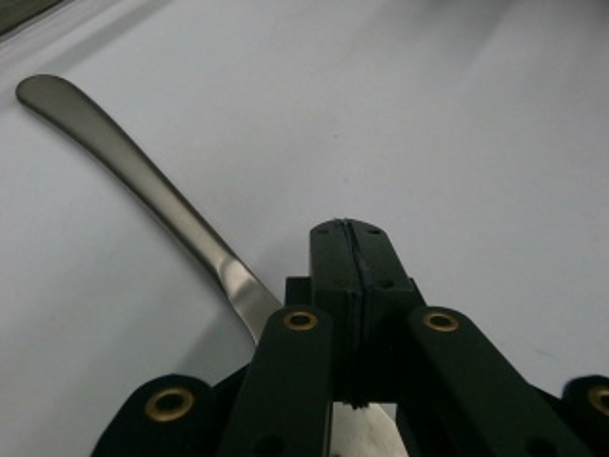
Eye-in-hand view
How far is the knife @ (141, 179) located from point (164, 252)?
roughly 2.7 cm

Work out how far the knife @ (141, 179) is from the camera's viewpoint.
Around 14.2 cm.

From where this photo was taken, how far away is point (236, 35)?
Roughly 19.1 cm.

